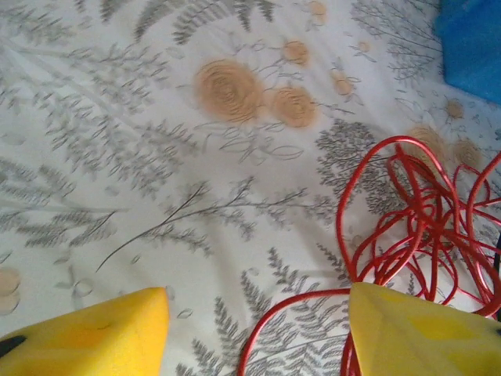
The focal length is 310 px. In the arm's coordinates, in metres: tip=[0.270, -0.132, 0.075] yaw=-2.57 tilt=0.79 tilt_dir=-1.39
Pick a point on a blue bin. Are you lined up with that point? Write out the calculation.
Blue bin: at (468, 23)
Going straight down, the gripper lands at: (213, 290)
Error right in the image ≈ 0.180 m
Error up in the image ≈ 0.182 m
Image right, in the arm's axes = (cos(yaw), sin(yaw)) = (cos(-2.57), sin(-2.57)) = (-0.841, -0.541)
Image up, in the arm's axes = (-sin(yaw), cos(yaw)) = (0.541, -0.841)
Move = error right * image right + error up * image up = 0.180 * (-0.841, -0.541) + 0.182 * (0.541, -0.841) = (-0.053, -0.250) m
Goal = tip + move = (0.270, -0.132) + (-0.053, -0.250) = (0.217, -0.382) m
Distance to move = sqrt((-0.053)^2 + (-0.250)^2) = 0.256 m
Lined up (within 0.02 m)? 0.256 >= 0.02, so no
